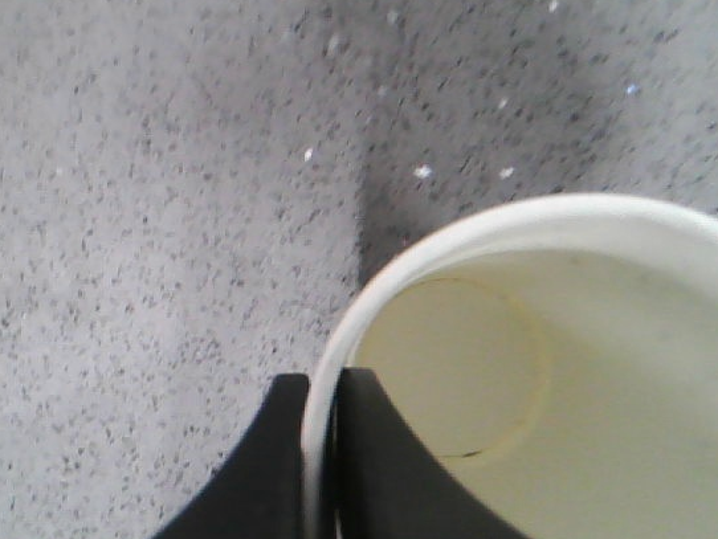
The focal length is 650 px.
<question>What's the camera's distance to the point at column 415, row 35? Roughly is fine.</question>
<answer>22 cm</answer>
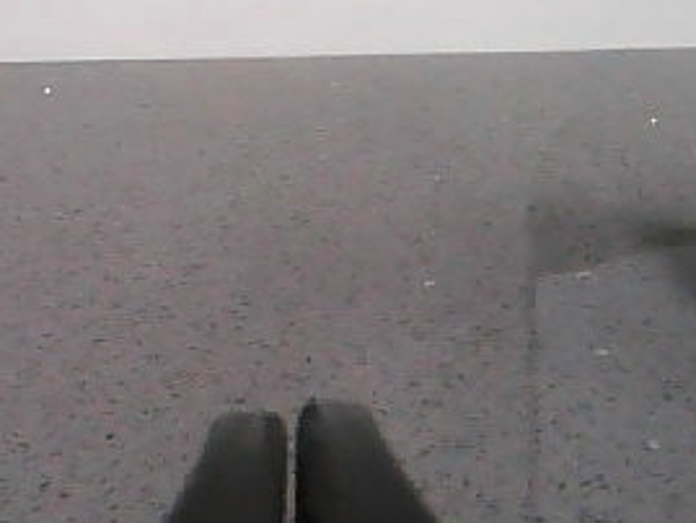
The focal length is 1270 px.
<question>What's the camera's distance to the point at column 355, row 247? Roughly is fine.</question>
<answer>42 cm</answer>
